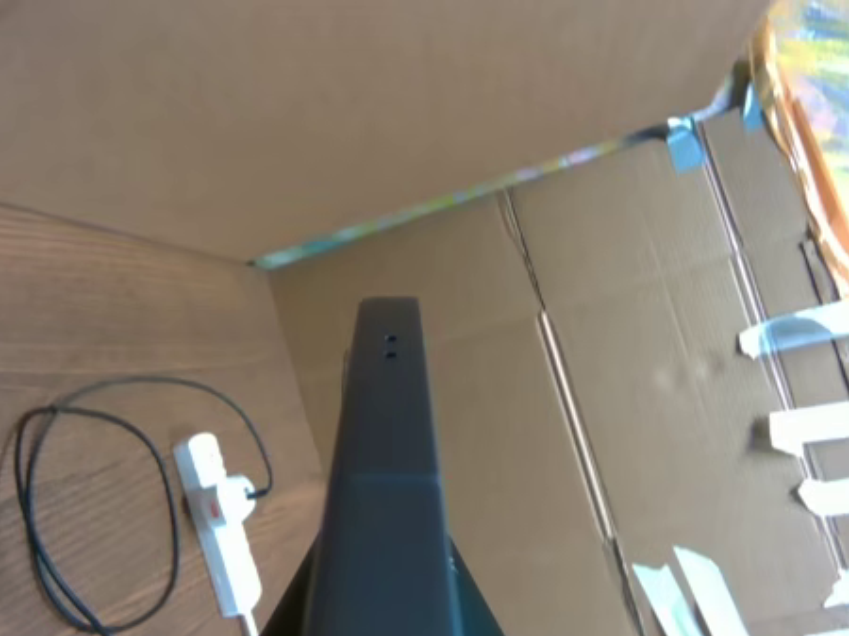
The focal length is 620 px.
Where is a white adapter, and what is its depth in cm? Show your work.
Location: (217, 493)
Opposite edges: (203, 435), (253, 607)
Size in pixels = √((253 - 203)² + (607 - 435)²) = 179 px
Actual size ≈ 20.8 cm
Distance = focal length × actual size / size in pixels = 620 × 20.8 / 179 = 72.0 cm
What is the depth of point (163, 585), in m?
0.61
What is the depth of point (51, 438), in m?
0.54
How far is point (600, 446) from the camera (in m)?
0.97
